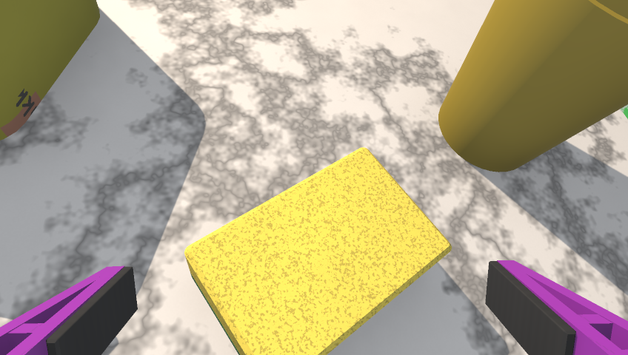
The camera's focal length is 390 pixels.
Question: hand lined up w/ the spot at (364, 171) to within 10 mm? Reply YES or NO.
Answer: NO.

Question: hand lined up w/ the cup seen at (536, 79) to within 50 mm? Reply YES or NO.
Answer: NO.

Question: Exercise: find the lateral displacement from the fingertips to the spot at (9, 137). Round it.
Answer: Left 14 cm.

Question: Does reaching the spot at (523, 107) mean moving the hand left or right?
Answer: Right.

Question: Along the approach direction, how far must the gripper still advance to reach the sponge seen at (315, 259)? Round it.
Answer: Roughly 4 cm.

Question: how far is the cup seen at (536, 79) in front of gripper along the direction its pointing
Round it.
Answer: Roughly 7 cm.

